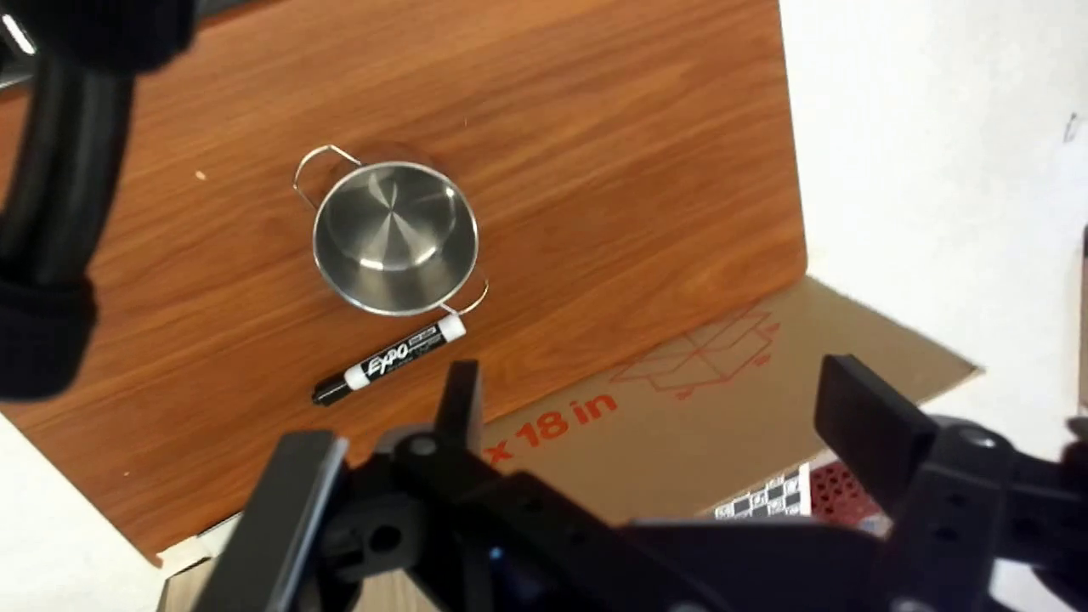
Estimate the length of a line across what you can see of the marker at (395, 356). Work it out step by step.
True size ≈ 11.9 cm
Opposite edges: (312, 400), (461, 322)
Size in pixels = √((461 − 312)² + (400 − 322)²) = 168 px
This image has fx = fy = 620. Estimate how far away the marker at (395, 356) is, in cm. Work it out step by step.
Distance from the camera = focal length × true size ÷ size in pixels = 620 × 11.9 ÷ 168 = 43.9 cm
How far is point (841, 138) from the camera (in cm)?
48.8
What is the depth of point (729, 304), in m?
0.523
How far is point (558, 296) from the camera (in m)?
0.476
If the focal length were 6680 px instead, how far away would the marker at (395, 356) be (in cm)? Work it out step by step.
Distance from the camera = focal length × true size ÷ size in pixels = 6680 × 11.9 ÷ 168 = 473.2 cm
